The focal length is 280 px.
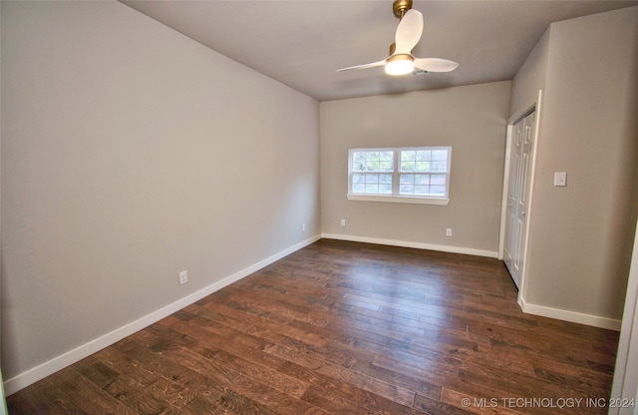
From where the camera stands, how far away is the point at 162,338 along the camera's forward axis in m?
2.22

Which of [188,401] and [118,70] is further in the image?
[118,70]

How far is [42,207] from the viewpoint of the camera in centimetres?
175

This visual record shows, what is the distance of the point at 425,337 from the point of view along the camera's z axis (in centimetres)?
221

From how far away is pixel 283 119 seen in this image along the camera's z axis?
13.1ft

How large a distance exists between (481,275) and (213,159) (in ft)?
11.2

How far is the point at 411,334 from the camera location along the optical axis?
2.25 metres

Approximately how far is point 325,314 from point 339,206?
109 inches

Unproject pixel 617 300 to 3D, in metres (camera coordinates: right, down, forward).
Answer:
(2.43, 0.76, 2.26)

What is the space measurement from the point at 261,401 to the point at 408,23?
2470mm

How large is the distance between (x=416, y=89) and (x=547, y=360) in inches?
143

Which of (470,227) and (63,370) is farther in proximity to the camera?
(470,227)

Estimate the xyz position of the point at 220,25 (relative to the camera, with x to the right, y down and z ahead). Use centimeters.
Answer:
(-82, -153, 233)

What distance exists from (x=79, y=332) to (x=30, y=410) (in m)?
0.48

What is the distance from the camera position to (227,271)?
3.21 meters

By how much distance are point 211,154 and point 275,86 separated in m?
1.50

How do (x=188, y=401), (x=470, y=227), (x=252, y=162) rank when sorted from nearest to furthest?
(x=188, y=401)
(x=252, y=162)
(x=470, y=227)

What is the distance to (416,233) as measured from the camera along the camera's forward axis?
4.55 m

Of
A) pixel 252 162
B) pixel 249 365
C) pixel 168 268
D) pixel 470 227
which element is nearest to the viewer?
pixel 249 365

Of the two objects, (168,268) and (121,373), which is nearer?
(121,373)

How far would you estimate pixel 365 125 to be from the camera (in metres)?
4.69

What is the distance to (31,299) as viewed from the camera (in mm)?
1733

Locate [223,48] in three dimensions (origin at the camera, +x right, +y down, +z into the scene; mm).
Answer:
(-949, -1585, 2770)
